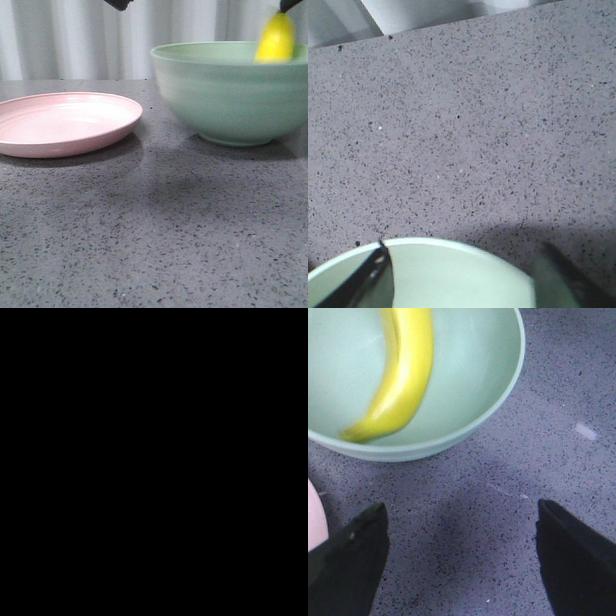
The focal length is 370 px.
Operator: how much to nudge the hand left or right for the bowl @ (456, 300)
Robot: 1 millimeter to the left
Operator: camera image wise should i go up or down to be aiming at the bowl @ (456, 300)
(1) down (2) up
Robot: 1
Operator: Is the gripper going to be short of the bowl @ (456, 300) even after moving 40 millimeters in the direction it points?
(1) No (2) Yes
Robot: 2
